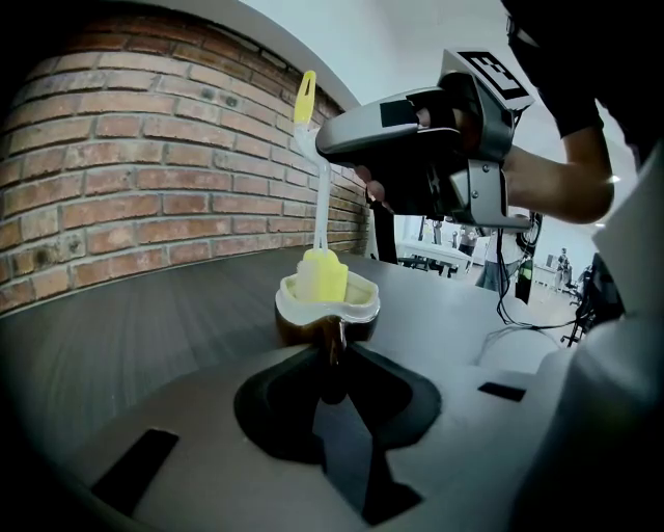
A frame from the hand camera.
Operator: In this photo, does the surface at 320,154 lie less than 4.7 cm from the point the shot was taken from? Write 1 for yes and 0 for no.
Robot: 0
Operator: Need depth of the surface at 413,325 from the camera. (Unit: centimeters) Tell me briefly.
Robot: The surface at 413,325 sits 19.4 cm from the camera.
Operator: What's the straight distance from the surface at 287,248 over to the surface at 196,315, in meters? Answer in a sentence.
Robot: The segment joining the surface at 287,248 and the surface at 196,315 has a length of 0.423 m.
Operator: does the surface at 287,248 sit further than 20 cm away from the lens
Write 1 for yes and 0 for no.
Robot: 1
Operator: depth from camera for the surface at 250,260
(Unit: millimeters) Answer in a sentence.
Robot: Seen from the camera, the surface at 250,260 lies at a depth of 397 mm.
